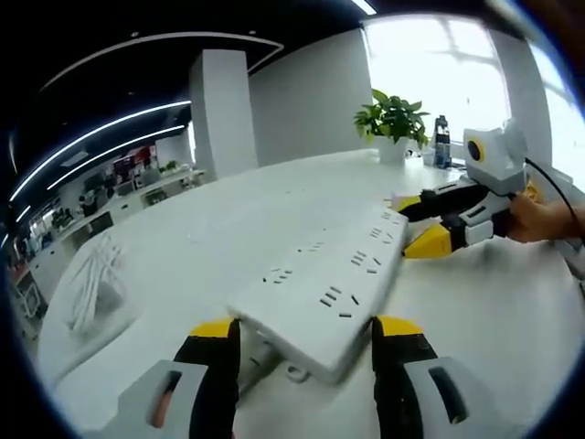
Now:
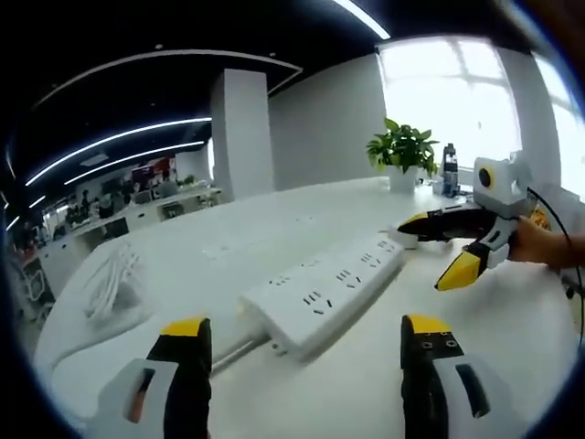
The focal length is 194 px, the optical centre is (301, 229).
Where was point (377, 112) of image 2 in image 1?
[362, 87]
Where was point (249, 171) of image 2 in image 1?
[231, 150]
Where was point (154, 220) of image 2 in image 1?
[138, 209]
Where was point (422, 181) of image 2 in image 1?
[411, 153]
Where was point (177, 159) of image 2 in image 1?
[158, 146]
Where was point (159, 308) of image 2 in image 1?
[141, 310]
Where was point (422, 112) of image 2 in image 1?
[410, 84]
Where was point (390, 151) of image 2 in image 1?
[379, 122]
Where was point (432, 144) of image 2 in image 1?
[423, 115]
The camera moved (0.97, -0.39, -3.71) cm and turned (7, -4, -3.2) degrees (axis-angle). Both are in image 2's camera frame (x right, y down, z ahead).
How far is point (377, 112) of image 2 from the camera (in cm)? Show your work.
Same point in image 1: (362, 87)
Lens distortion: too large to triangulate
Depth ~ 204.6 cm
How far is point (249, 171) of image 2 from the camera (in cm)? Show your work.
Same point in image 1: (231, 150)
Lens distortion: too large to triangulate
Depth ~ 304.2 cm
